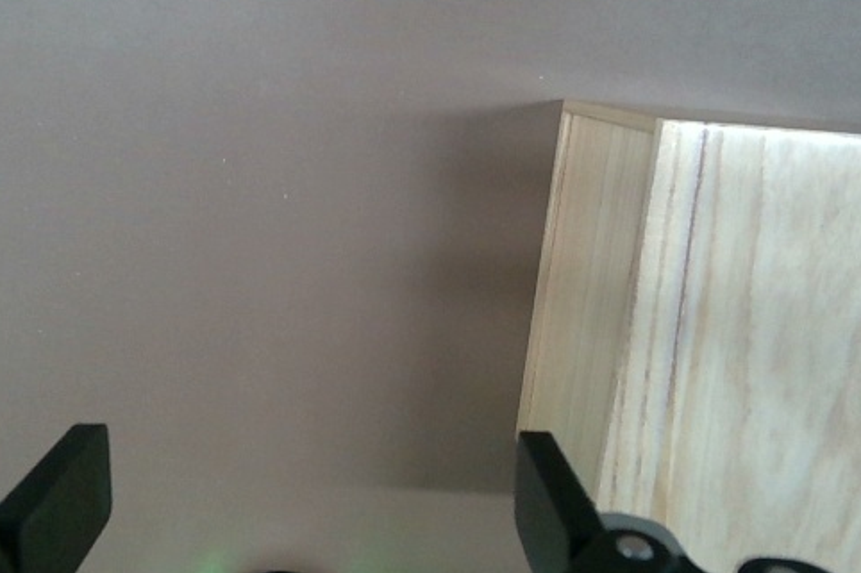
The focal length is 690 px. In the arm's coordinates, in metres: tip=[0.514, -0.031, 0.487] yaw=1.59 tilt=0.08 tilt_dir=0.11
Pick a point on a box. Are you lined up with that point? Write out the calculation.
Box: pixel (745, 345)
Going straight down, the gripper lands at: (342, 187)
Offset right in the image ≈ 0.272 m
Offset up in the image ≈ -0.085 m
Image right, in the arm's axes = (cos(yaw), sin(yaw)) = (cos(1.59), sin(1.59)) = (-0.019, 1.000)
Image up, in the arm's axes = (-sin(yaw), cos(yaw)) = (-1.000, -0.019)
Move = offset right * image right + offset up * image up = 0.272 * (-0.019, 1.000) + (-0.085) * (-1.000, -0.019) = (0.080, 0.274) m
New position = tip + move = (0.514, -0.031) + (0.080, 0.274) = (0.594, 0.243) m
Length of the move = sqrt(0.080^2 + 0.274^2) = 0.285 m
Lined up (within 0.02 m)? 0.285 >= 0.02, so no
